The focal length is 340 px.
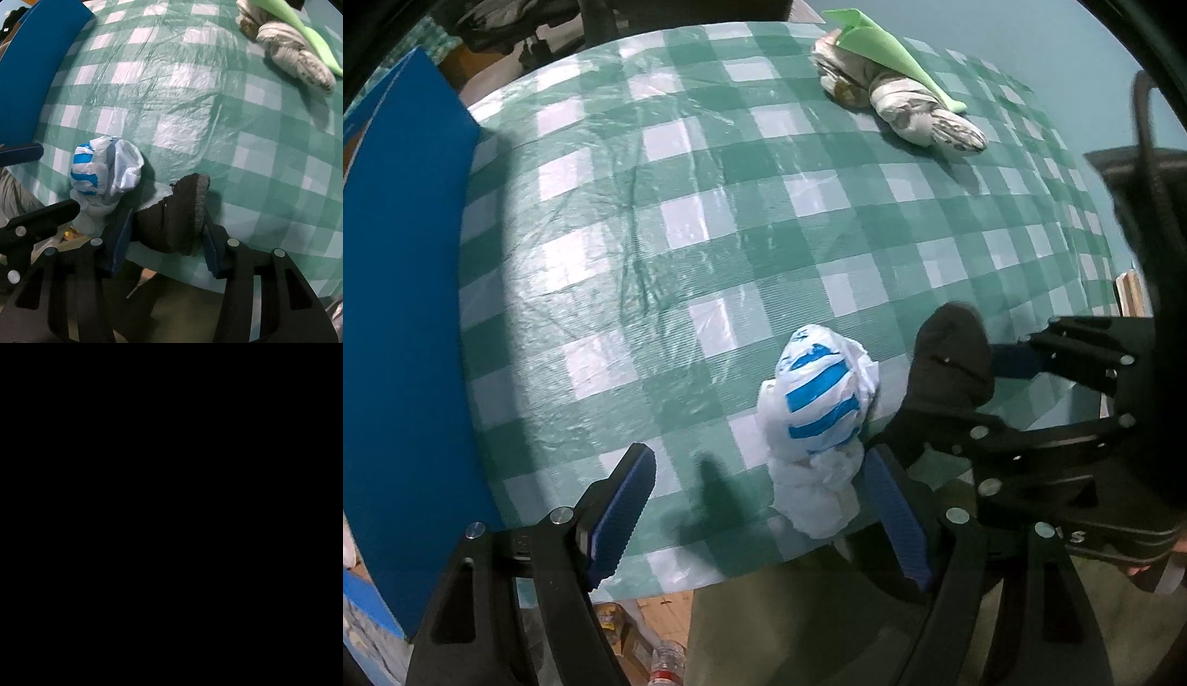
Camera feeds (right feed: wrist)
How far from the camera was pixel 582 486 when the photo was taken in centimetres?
14.1

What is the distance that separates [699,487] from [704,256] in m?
0.116

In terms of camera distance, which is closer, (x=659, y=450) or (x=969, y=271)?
(x=659, y=450)

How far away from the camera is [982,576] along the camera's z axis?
47 mm

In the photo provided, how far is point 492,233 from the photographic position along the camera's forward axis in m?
0.143

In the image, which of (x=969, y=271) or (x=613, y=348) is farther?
(x=969, y=271)

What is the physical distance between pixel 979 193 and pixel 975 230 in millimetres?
39

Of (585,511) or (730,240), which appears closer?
(585,511)

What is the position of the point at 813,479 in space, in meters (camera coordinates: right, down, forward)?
(0.020, 0.054, 0.125)

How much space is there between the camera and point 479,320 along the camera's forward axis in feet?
0.455

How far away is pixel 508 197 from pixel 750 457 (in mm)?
212

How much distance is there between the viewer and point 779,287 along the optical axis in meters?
0.167

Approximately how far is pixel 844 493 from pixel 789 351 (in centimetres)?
6.5

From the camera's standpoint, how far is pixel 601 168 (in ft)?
0.517

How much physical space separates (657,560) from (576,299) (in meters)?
0.144

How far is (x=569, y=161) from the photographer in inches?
6.09

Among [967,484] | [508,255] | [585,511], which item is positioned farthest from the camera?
[967,484]

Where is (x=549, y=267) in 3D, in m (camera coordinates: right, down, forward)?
(-0.115, -0.042, 0.149)

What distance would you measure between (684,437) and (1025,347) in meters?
0.172

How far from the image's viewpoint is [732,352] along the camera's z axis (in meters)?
0.161

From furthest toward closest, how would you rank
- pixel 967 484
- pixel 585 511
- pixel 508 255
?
pixel 967 484
pixel 508 255
pixel 585 511

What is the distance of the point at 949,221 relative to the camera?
19.2 cm

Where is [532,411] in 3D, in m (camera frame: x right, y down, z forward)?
(-0.121, 0.034, 0.141)
